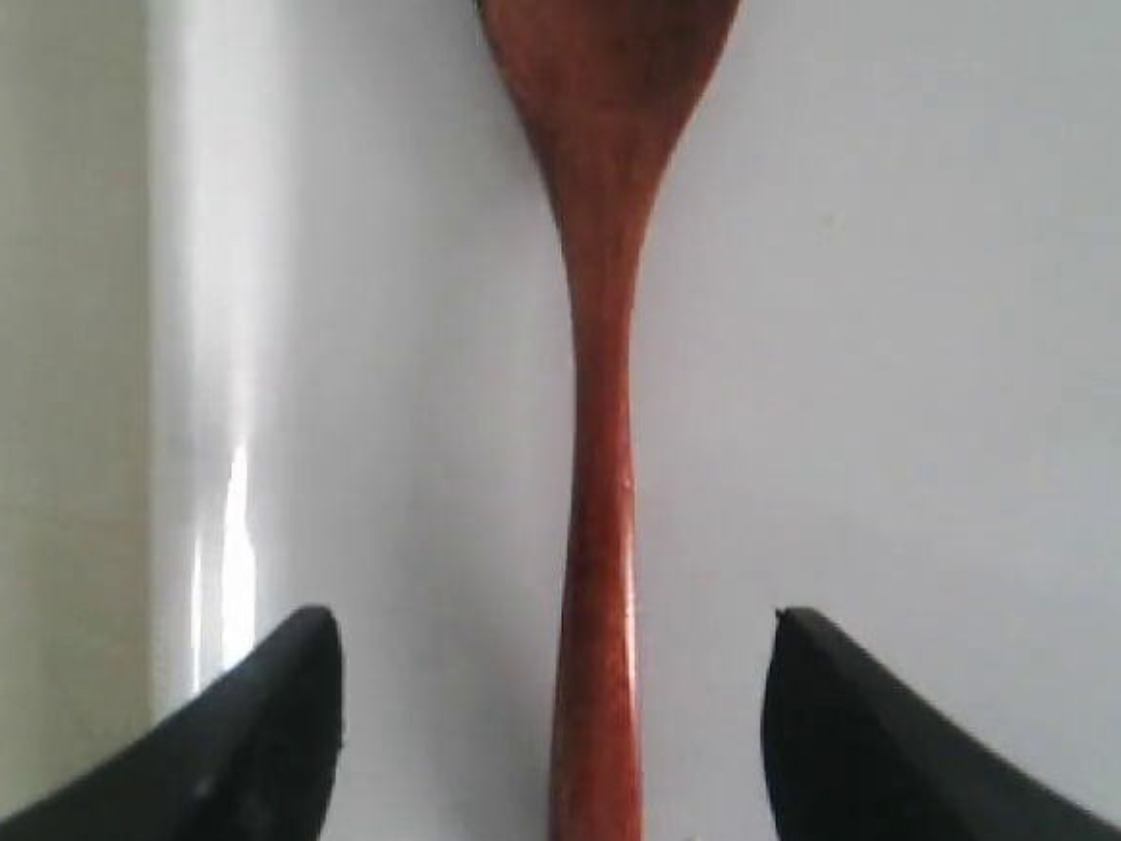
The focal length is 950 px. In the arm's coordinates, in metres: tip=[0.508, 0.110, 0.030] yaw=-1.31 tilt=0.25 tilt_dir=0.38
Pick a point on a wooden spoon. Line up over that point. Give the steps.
Wooden spoon: pixel (608, 76)
Spot straight below the gripper: (562, 604)
Offset right in the picture ≈ 0.004 m
Offset up in the picture ≈ 0.079 m
Picture right, in the arm's axes = (cos(yaw), sin(yaw)) = (cos(-1.31), sin(-1.31)) = (0.258, -0.966)
Picture up, in the arm's axes = (-sin(yaw), cos(yaw)) = (0.966, 0.258)
Move = offset right * picture right + offset up * picture up = 0.004 * (0.258, -0.966) + 0.079 * (0.966, 0.258) = (0.077, 0.017) m
Target = tip + move = (0.508, 0.110) + (0.077, 0.017) = (0.585, 0.127) m
Length of the move = sqrt(0.077^2 + 0.017^2) = 0.079 m
Lined up to begin with (within 0.02 m)? 0.079 >= 0.02, so no
